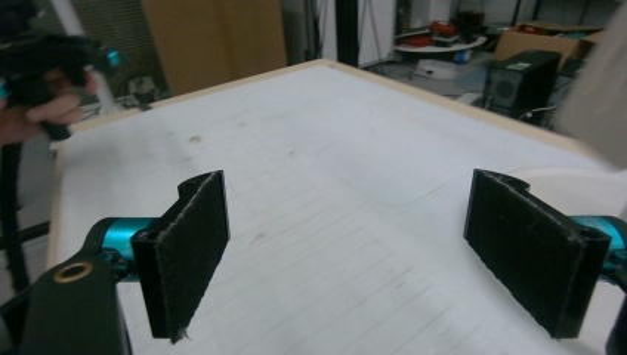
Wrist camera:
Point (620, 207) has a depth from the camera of 0.27 meters.
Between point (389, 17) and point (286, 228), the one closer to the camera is point (286, 228).
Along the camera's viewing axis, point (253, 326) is 0.22 meters out.
